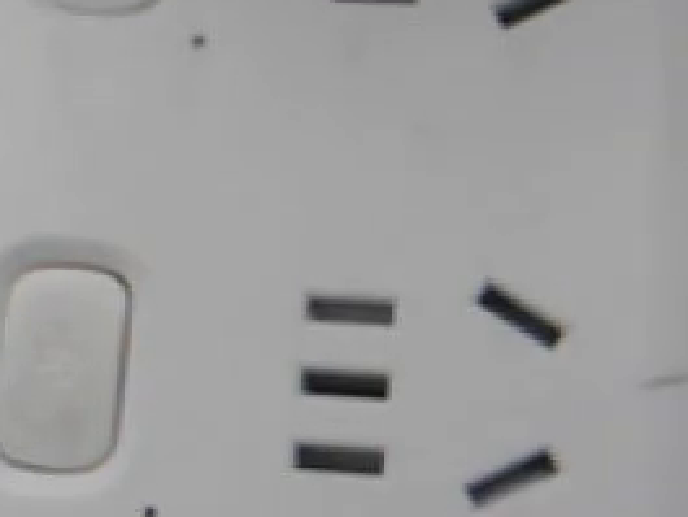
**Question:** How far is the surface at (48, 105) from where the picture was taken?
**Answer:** 114 mm, roughly.

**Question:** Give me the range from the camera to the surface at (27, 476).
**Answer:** Roughly 105 mm from the viewpoint.

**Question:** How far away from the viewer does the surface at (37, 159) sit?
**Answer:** The depth is 113 mm.

